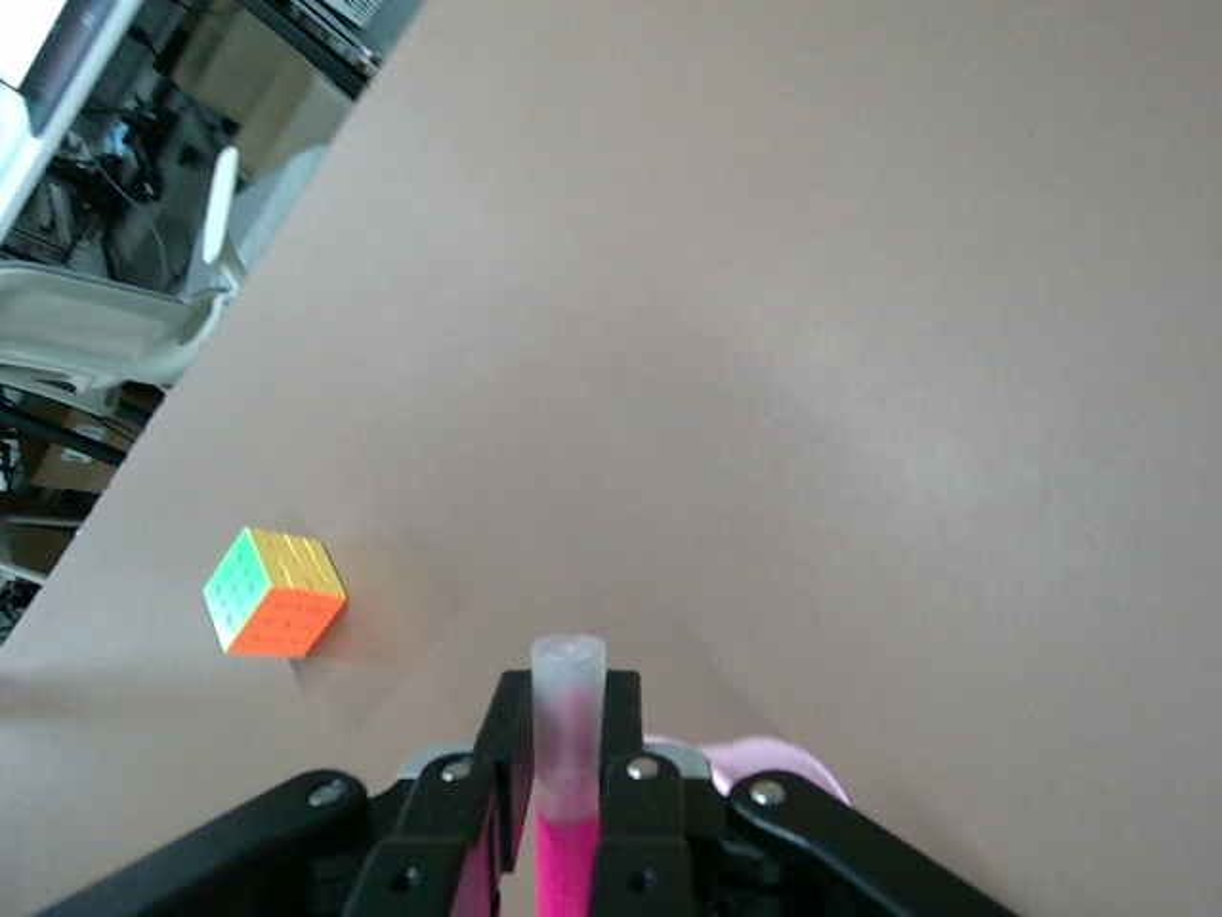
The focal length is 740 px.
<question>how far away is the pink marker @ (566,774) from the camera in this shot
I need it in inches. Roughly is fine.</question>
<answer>about 6 inches</answer>
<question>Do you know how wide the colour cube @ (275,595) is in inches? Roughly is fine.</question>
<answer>about 4 inches</answer>
